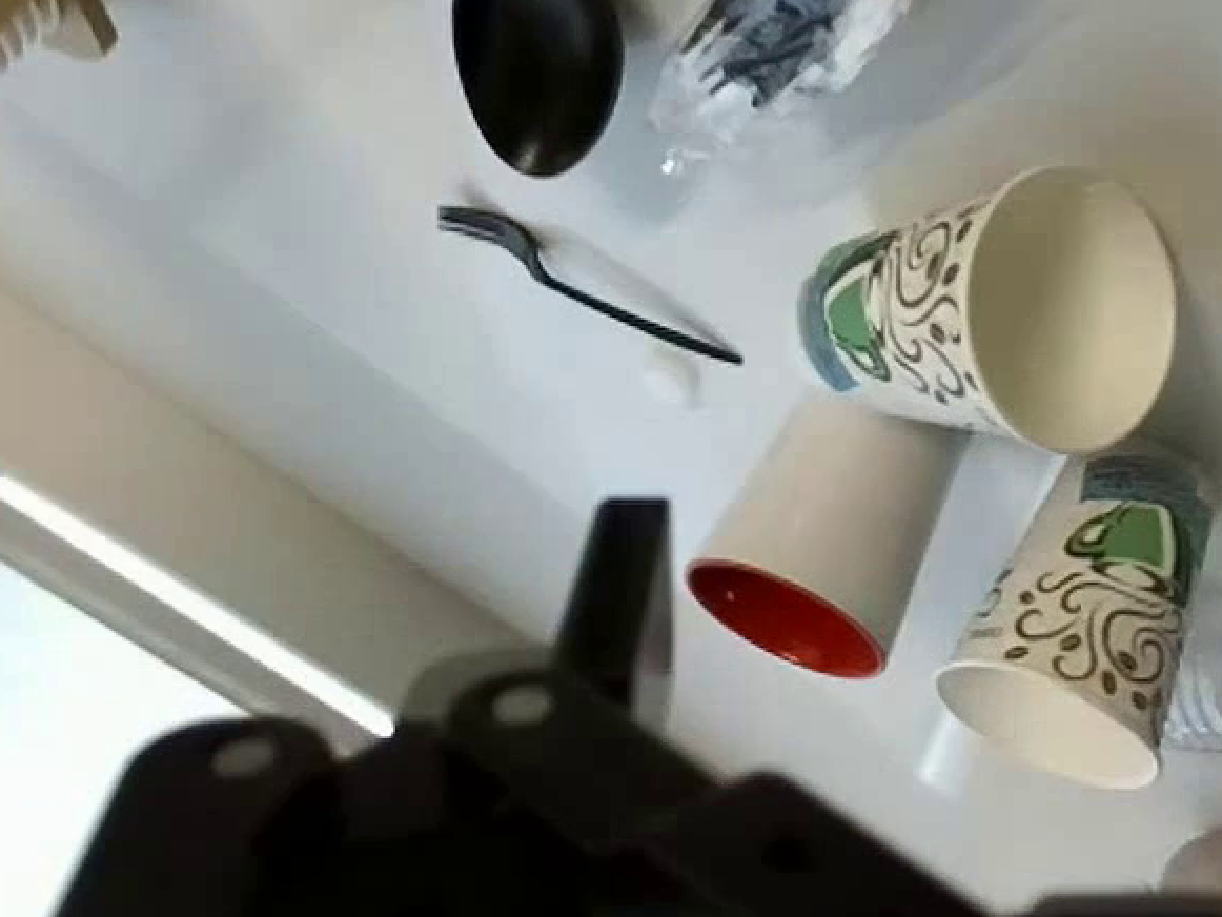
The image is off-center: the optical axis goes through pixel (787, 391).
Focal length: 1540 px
**Where is the cup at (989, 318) located with respect to the camera? Answer as x, y, z in cm, with axes x right, y down, z forward.**
5.9, -2.2, 45.8

